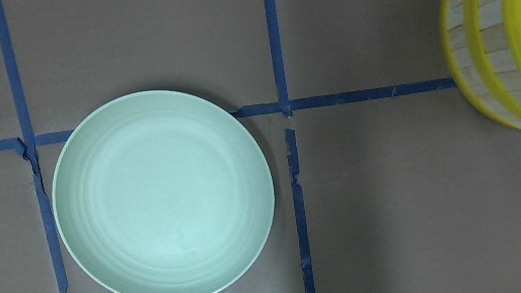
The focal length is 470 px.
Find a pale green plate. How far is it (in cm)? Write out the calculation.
Location: (163, 198)
Edge pixels: (52, 197), (274, 197)
Span in pixels = 274 - 52 = 222 px
Real span ≈ 20.1 cm
Depth = focal length · real span / span in pixels = 470 · 20.1 / 222 = 42.6 cm
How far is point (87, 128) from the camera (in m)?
0.42
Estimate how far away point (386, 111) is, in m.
0.46
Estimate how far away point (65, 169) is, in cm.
42.4
